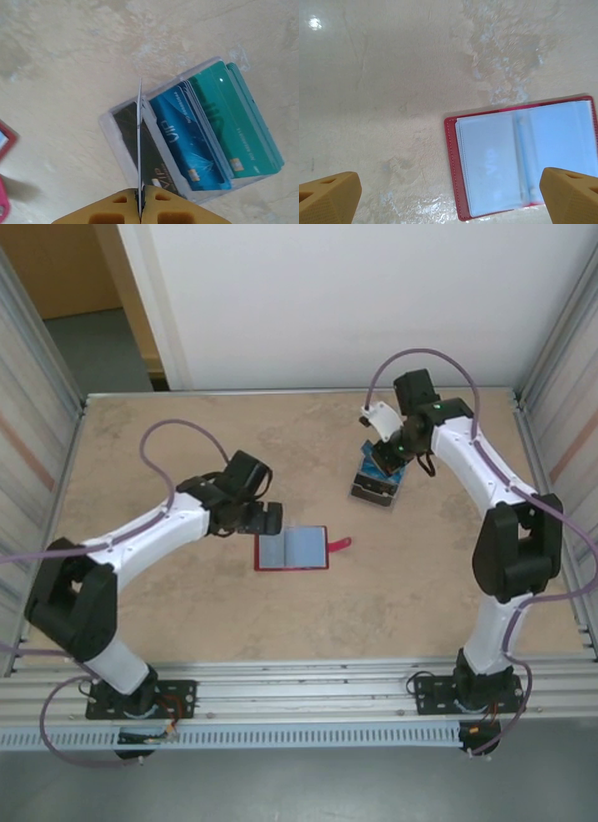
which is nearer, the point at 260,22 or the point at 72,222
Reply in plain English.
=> Should be the point at 72,222.
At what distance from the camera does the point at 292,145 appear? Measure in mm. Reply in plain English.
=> Its depth is about 247 millimeters.
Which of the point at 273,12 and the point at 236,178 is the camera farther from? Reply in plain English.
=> It would be the point at 273,12.
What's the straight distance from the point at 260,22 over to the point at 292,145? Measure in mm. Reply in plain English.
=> roughly 135 millimeters
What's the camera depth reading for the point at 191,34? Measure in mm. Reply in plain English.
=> I'd estimate 247 millimeters.
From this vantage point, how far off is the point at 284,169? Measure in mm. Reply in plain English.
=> Roughly 246 millimeters from the viewpoint.
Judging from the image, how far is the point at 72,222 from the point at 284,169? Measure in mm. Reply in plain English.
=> Somewhere around 246 millimeters.
